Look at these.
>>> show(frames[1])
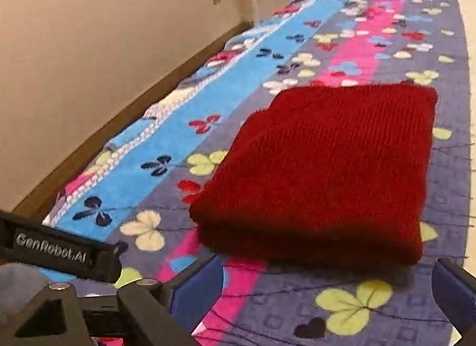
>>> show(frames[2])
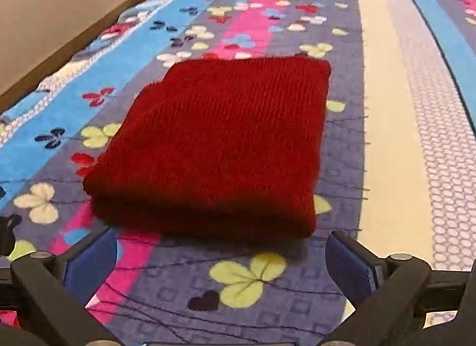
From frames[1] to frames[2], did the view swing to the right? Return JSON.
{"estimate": "yes"}

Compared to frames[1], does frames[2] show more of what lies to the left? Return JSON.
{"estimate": "no"}

